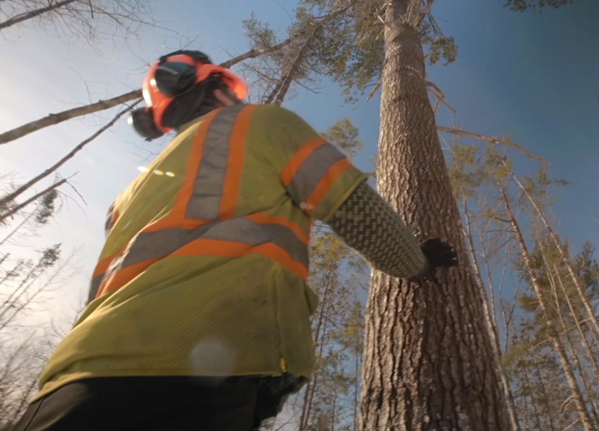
Question: Depth reading at the helmet?
Answer: 1.20 meters

Question: Quick sanity check: the patterned arm sleeve at (379,234) more than 1.9 meters out from the camera? True or false?
Answer: false

Question: From the camera's viewpoint, is the black glove closer in than the shirt sleeve at (308,163)? True or false?
Answer: false

Question: the depth at the spot at pixel (176,351)?
Answer: 0.67 meters

Question: Work out how far the spot at pixel (412,321) is from the camera's viewpoint.
Answer: 1.60 meters

Question: Please report the distance between the lens and the spot at pixel (482,350).
Answer: 1.53 meters

Question: The spot at pixel (446,279) — depth?
Answer: 1.69 meters

Question: Find the real distance, not the image one, between the patterned arm sleeve at (379,234) and the black glove at (439,253).
Answer: 0.32 meters

